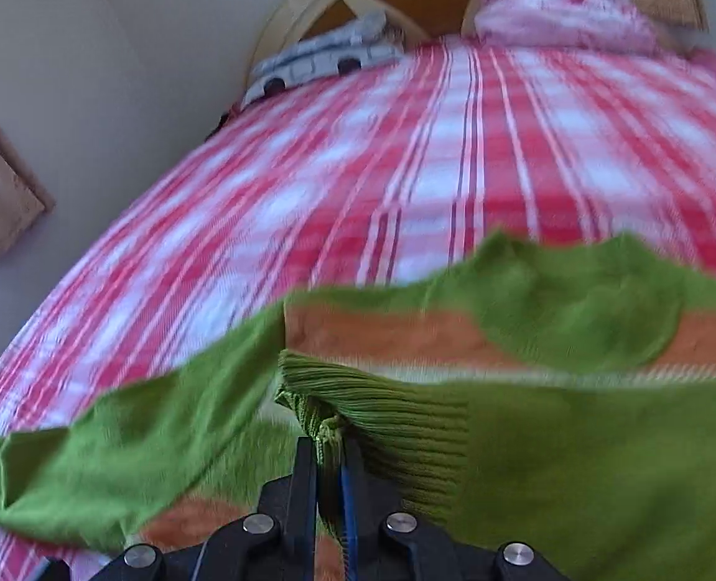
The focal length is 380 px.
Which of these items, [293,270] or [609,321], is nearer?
[609,321]

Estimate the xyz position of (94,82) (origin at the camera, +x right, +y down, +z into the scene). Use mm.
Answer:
(-1172, -1045, 1278)

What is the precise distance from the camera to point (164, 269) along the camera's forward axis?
15.60 inches

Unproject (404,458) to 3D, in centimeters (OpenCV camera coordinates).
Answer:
(1.6, 5.4, 11.5)

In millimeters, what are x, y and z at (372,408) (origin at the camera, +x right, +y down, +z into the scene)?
(5, 39, 122)

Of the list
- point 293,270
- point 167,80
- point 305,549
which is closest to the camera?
point 305,549

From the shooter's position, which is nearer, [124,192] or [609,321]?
[609,321]

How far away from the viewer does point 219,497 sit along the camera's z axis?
0.527 ft

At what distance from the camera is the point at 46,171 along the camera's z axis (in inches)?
43.10

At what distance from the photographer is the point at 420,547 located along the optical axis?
0.200 ft

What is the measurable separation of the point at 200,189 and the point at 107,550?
583mm

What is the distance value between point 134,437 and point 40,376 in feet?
0.90

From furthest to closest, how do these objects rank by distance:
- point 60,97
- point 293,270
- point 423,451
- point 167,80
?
point 167,80 > point 60,97 > point 293,270 > point 423,451

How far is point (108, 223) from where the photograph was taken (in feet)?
4.52

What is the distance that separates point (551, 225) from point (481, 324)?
10.6 centimetres

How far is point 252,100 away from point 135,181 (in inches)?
28.71

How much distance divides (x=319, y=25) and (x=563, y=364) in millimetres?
1615

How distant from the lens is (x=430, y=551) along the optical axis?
0.196ft

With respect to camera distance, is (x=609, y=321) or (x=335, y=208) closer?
(x=609, y=321)

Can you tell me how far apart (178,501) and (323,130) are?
0.59 meters

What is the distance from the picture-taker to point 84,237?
1.26 meters

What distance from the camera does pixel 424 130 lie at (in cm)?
46.5

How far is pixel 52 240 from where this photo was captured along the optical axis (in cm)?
113.3
